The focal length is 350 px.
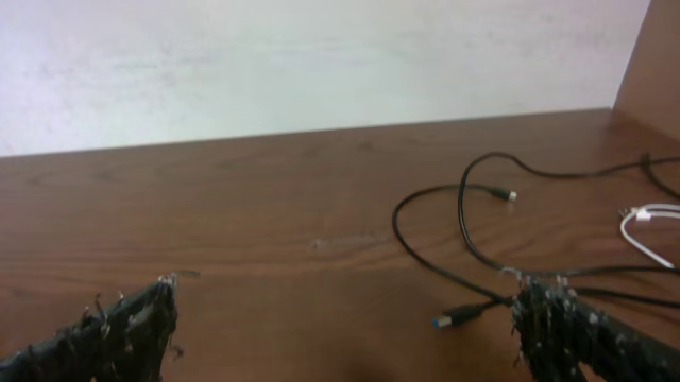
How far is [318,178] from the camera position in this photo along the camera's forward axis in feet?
1.61

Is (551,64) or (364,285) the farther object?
(551,64)

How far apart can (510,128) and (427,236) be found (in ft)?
1.07

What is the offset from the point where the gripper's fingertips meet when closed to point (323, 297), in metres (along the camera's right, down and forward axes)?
(-0.012, 0.064, 0.220)

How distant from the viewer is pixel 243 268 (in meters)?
0.35

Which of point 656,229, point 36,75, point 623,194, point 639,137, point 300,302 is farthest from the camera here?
point 36,75

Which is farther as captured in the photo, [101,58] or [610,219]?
[101,58]

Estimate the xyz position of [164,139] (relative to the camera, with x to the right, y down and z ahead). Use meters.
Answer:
(-0.319, -0.093, 0.635)

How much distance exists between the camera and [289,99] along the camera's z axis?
1.973 ft

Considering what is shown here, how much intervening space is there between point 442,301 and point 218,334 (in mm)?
194

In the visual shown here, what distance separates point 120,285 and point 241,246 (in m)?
0.12

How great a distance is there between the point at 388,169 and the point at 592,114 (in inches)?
16.16

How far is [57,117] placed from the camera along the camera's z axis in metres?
0.61

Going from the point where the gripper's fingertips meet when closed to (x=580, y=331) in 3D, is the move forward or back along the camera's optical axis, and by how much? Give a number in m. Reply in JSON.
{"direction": "back", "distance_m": 0.029}

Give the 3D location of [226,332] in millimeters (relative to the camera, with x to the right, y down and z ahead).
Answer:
(-93, 122, 291)

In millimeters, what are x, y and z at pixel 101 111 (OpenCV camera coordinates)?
(-416, -137, 604)

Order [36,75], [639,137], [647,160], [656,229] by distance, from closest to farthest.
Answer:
[656,229]
[647,160]
[639,137]
[36,75]

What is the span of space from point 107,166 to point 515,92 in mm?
719

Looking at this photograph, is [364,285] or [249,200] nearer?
[364,285]

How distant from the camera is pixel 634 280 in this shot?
1.001 ft

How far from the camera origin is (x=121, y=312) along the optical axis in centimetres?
7.9

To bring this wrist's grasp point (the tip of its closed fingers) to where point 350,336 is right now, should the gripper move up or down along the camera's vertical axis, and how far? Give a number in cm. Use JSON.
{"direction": "down", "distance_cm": 8.5}

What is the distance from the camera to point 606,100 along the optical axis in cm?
61.9

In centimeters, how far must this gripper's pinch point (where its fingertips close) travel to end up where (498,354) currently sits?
22.1

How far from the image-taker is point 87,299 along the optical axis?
332mm

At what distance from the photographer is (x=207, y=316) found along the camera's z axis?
1.004 ft

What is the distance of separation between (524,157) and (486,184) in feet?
0.33
